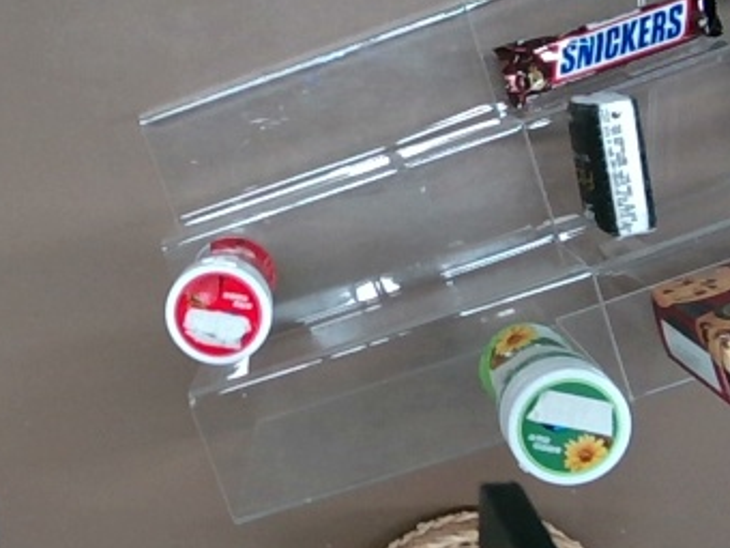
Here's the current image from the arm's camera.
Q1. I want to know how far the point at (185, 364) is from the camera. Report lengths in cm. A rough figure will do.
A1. Roughly 60 cm.

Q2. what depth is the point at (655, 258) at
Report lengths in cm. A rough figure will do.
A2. Roughly 56 cm.

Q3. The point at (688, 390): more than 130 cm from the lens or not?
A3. No.

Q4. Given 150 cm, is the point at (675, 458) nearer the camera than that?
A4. Yes.

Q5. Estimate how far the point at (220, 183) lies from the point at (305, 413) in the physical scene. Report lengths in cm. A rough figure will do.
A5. Roughly 16 cm.

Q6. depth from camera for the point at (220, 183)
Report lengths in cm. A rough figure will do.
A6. Roughly 57 cm.

